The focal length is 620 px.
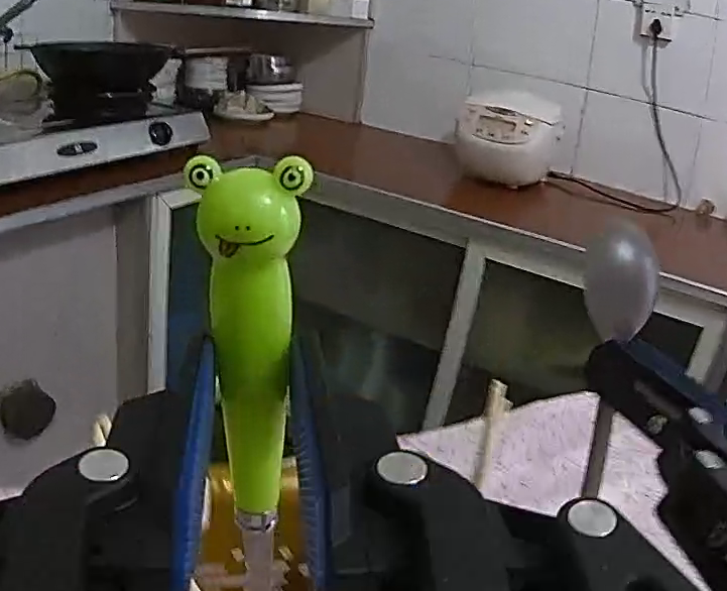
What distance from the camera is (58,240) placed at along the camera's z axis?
3.383ft

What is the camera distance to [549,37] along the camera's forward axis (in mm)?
1514

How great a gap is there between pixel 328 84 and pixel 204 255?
0.811m

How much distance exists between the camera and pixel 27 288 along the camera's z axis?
1001mm

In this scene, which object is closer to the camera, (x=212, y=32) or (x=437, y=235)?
(x=437, y=235)

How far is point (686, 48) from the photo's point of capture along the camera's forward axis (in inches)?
53.34

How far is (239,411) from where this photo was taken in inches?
4.90

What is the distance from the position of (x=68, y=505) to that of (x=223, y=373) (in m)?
0.054

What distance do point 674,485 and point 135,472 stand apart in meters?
0.119

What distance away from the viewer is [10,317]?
3.240 feet

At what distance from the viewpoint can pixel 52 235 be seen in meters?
1.011

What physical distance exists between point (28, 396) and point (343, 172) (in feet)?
2.619

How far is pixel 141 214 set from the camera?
44.86 inches

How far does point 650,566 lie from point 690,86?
1641 mm

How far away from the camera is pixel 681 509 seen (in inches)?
4.89

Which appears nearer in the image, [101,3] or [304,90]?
[101,3]

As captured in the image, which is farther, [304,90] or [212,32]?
[304,90]

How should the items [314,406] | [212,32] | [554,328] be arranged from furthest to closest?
[212,32] > [554,328] > [314,406]

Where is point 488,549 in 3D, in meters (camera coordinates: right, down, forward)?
(0.016, 0.031, 0.070)

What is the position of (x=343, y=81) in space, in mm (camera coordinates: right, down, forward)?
(-52, -653, 1835)

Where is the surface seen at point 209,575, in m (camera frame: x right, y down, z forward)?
(-0.069, 0.139, 0.277)

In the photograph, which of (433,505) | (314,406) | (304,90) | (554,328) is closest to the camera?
(433,505)

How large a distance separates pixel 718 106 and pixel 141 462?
1667 millimetres
